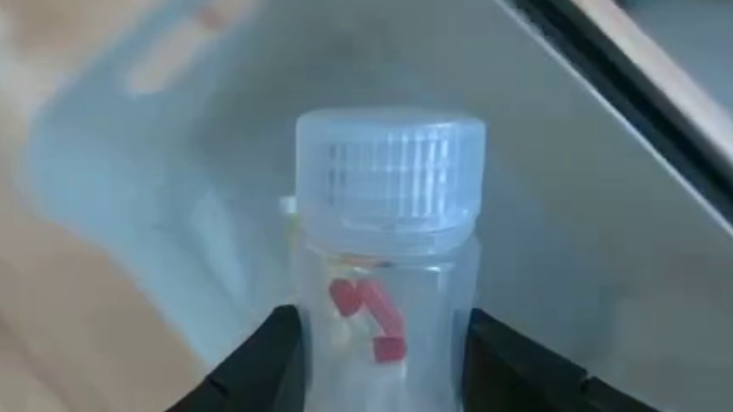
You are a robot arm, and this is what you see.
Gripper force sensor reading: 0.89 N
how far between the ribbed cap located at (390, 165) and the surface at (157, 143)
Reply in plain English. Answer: My estimate is 14.7 cm.
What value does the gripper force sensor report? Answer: 0.89 N
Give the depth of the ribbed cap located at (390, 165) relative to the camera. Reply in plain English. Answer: Roughly 8.5 cm from the viewpoint.
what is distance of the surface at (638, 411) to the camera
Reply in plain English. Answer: Its depth is about 6.6 cm.
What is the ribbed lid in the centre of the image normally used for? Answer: It is normally used to close a container and keep its contents inside.
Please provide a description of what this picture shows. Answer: A translucent bottle with red and pale contents is positioned between two black gripper fingers, above a blurred background with a pale bluish shape and a light brown surface.
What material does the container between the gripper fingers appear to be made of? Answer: It appears to be made of translucent plastic.
